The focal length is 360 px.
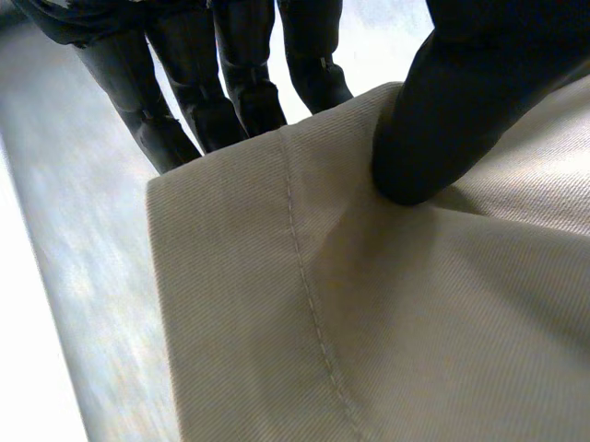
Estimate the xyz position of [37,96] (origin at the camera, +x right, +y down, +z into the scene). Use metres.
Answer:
(-0.553, -0.274, 0.767)

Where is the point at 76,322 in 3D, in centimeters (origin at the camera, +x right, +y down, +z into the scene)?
(-43.4, 19.5, 70.8)

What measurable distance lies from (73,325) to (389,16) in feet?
3.170

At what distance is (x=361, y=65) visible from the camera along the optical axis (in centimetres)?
83.9

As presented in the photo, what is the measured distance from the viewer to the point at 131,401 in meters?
0.692

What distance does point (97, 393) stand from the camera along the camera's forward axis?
69.6 centimetres

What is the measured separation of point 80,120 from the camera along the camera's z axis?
29.68 inches

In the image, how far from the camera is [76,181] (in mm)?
739

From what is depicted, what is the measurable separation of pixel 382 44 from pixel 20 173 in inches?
33.20

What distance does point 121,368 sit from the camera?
698 millimetres

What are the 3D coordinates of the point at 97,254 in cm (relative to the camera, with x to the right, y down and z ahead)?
(-39.7, 6.1, 71.8)

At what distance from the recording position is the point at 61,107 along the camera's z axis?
760mm

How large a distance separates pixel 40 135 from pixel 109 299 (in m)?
0.380

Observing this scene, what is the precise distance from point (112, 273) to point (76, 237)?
10.8 cm

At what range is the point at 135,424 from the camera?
0.689m

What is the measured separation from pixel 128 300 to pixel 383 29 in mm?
821

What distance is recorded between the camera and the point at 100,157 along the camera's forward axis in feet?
2.430
